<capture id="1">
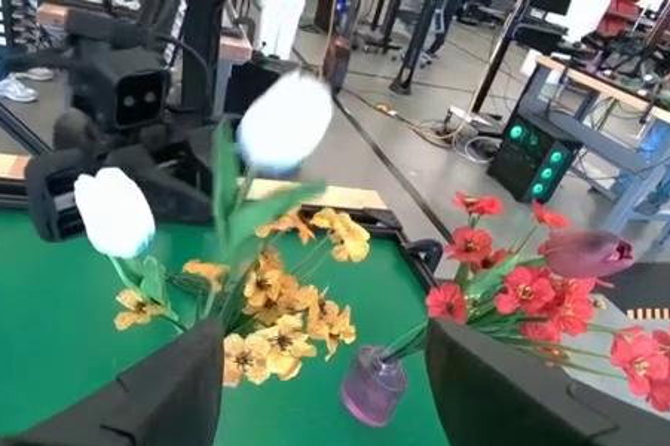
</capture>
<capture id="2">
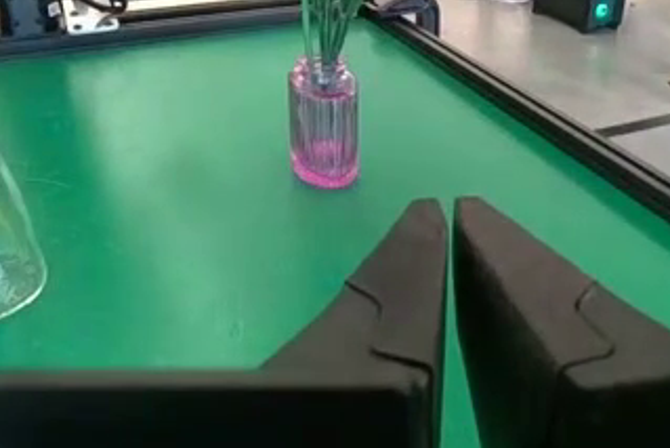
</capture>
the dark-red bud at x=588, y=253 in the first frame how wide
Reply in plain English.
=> For the dark-red bud at x=588, y=253 in the first frame, the width is 0.031 m.
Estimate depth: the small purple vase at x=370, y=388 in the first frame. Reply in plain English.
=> The image puts the small purple vase at x=370, y=388 in the first frame at a depth of 0.528 m.
